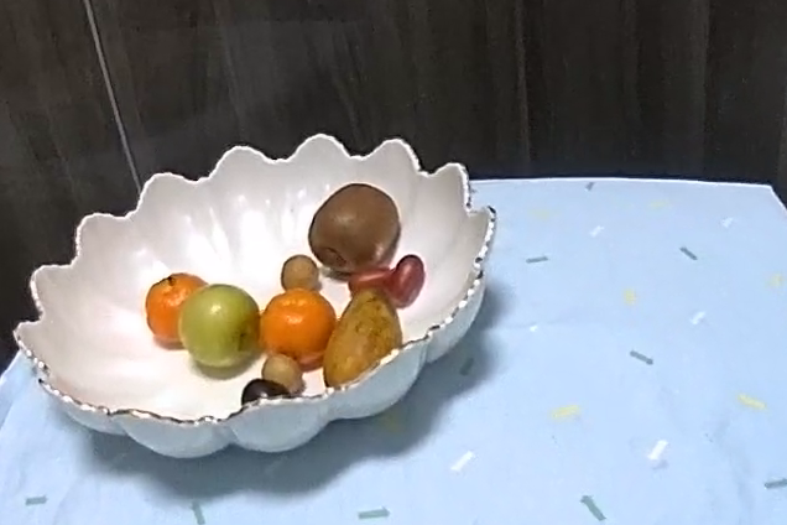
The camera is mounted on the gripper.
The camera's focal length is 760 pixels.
Query: If the image's left-right axis were reversed, which side of the kiwi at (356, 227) would the green apple be on: right or left?
Result: Right.
Query: Suppose the picture is shown in a mirror. Does the green apple then appear on the left?
Result: No.
Query: To turn away from the white scalloped bowl at (233, 227), should the wrist camera pan right or left?
Result: Right.
Query: If the left and right halves of the photo were swapped, would the part of the white scalloped bowl at (233, 227) end up in the right half?
Result: Yes.
